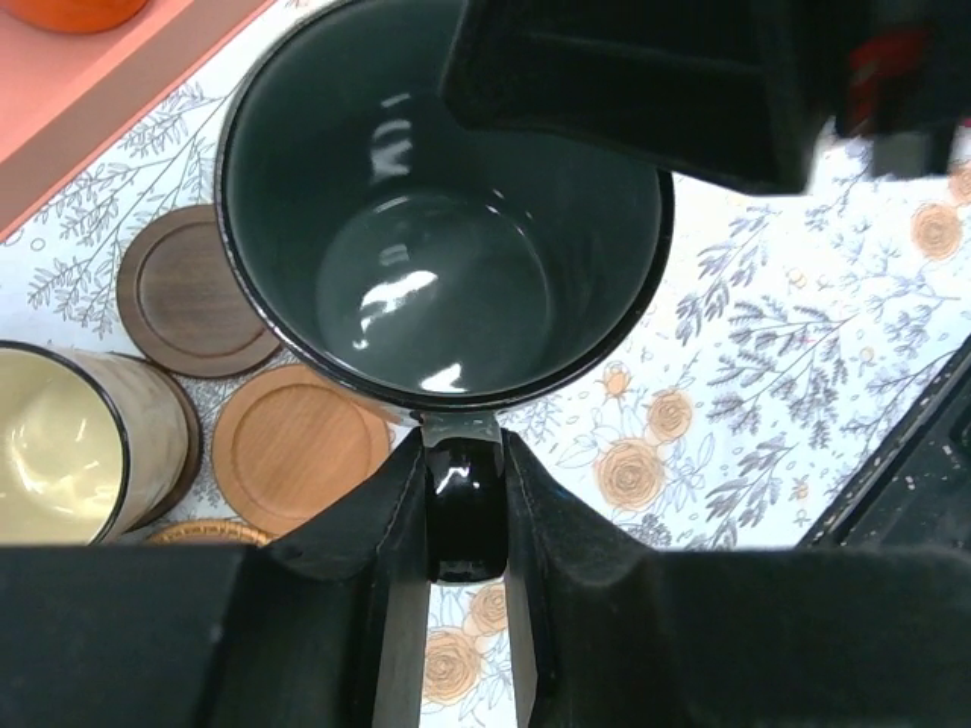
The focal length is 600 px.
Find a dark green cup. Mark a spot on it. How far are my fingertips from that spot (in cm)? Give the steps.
Where the fingertips would meet: pixel (468, 441), depth ≈ 14.9 cm
Dark green cup: pixel (440, 197), depth ≈ 17.0 cm
Forward = object depth - fingertip depth = 17.0 - 14.9 = 2.1 cm
Right of the fingertips ≈ -0.8 cm
Down from the fingertips ≈ -6.7 cm
Distance = √(forward² + right² + down²) = √(2.1² + (-0.8)² + (-6.7)²) = 7.1 cm
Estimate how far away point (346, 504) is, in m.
0.09
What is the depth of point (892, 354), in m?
0.37
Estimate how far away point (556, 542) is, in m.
0.08
